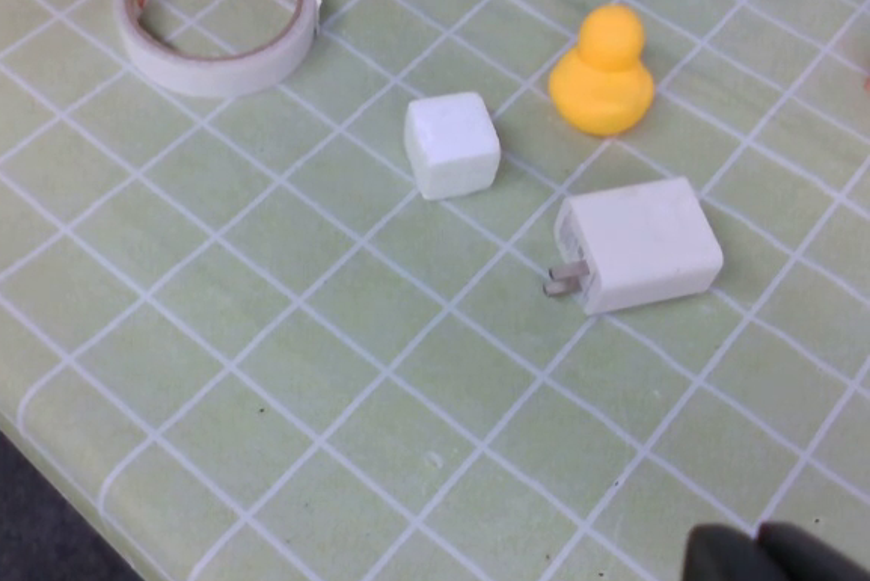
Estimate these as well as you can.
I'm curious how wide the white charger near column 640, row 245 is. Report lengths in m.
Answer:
I'd say 0.060 m.
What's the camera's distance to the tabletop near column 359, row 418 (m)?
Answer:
0.361 m.
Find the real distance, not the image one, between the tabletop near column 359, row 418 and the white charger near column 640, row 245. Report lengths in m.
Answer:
Roughly 0.133 m.
